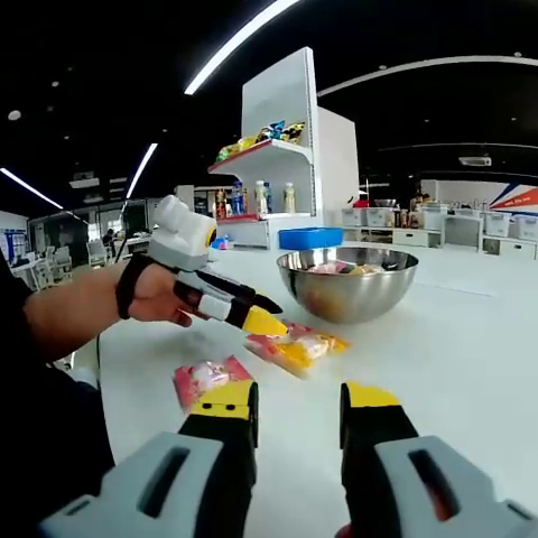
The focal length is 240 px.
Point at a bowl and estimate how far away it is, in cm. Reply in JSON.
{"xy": [336, 297], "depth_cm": 25.8}
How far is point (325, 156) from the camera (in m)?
2.919
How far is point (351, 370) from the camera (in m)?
0.221
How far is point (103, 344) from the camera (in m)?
0.251
